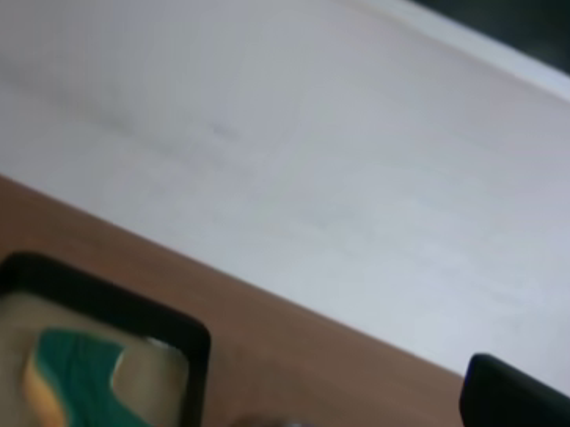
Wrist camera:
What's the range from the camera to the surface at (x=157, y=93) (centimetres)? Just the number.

58.7

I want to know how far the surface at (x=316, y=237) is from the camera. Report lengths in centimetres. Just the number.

65.6

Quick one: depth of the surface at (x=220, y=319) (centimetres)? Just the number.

55.8

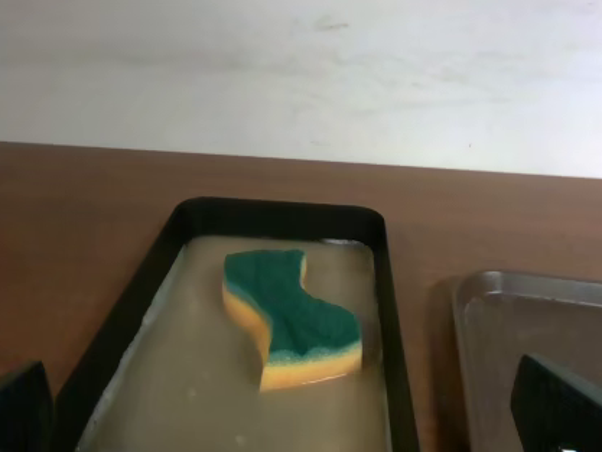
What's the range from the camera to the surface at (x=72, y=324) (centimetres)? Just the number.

35.0

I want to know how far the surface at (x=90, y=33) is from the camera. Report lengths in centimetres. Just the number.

57.5

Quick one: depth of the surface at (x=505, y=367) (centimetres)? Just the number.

32.8

